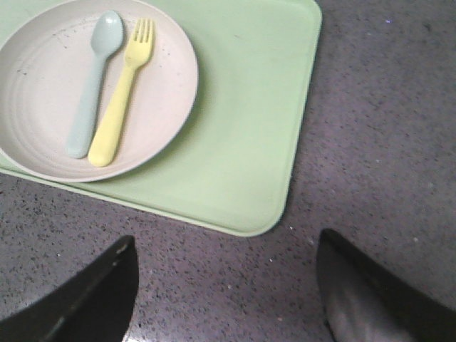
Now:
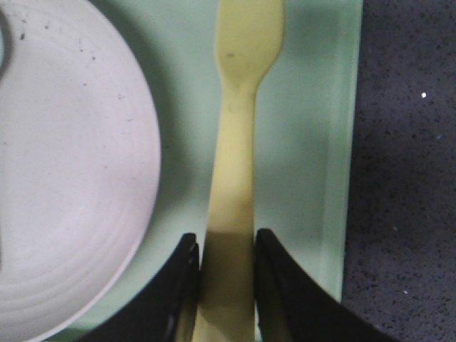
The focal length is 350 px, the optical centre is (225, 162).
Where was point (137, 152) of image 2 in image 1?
[182, 100]
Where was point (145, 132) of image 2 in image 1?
[190, 87]
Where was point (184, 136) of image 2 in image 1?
[209, 102]
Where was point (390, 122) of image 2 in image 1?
[327, 117]
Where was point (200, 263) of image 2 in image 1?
on the gripper
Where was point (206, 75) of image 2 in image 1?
[228, 75]
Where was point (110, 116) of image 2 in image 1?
[172, 83]
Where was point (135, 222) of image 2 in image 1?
[172, 128]
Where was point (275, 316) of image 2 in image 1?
on the gripper
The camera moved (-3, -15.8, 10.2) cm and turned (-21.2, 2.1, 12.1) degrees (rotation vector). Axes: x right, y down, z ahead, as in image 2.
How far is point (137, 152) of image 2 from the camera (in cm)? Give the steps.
Same point in image 1: (182, 100)
Lens distortion: small
With the camera's turn undone = (182, 100) rotated by (21.2, -2.1, -12.1) degrees = (133, -36)
Disparity in y = -36 - 152 = -188 px
Pixels from centre = -36 - 162 = -198 px
Depth = (focal length * move down - pixels from centre * move ahead) / disparity = (350 * (-15.8) - (-198) * 10.2) / (-188) = (-5530 - (-2019.6)) / (-188) = -3510.4 / (-188) = 18.7 cm
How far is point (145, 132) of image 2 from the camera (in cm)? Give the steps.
Same point in image 1: (190, 87)
Lens distortion: small
With the camera's turn undone = (190, 87) rotated by (21.2, -2.1, -12.1) degrees = (137, -55)
Disparity in y = -55 - 132 = -187 px
Pixels from centre = -55 - 162 = -217 px
Depth = (focal length * move down - pixels from centre * move ahead) / disparity = (350 * (-15.8) - (-217) * 10.2) / (-187) = (-5530 - (-2213.4)) / (-187) = -3316.6 / (-187) = 17.7 cm
